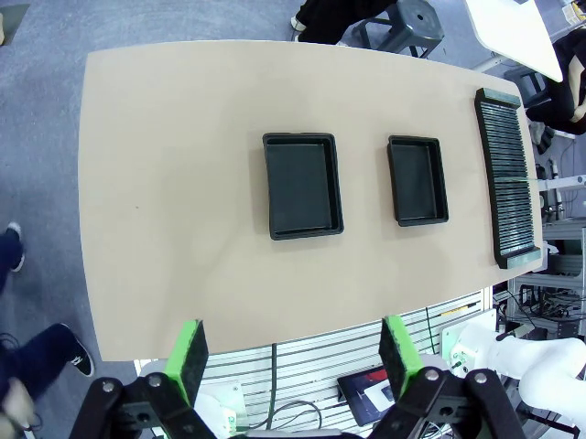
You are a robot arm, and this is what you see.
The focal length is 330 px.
- closer one? the surface at column 289, row 60 / the surface at column 113, row 126
= surface at column 113, row 126
- does the camera sit more than 2000 mm from the surface at column 463, row 338
= Nope.
- Along the viewing direction, how far away is the surface at column 130, row 186? (Unit: millimeters) No need to be exact.
= 528
- Report the depth value at the surface at column 565, row 275. (Unit: millimeters) No need to be exact.
= 1503
- What distance separates the surface at column 121, row 303 from the camera? (Unit: millimeters) No need to be exact.
= 519
- Based on this photo, what's the distance between the surface at column 289, row 60 and the surface at column 121, row 303? (Unit: millimeters) No need to be exact.
= 567
- From this vantage point, how far off is the surface at column 398, row 125? (Unit: millimeters) No need to be exact.
= 681
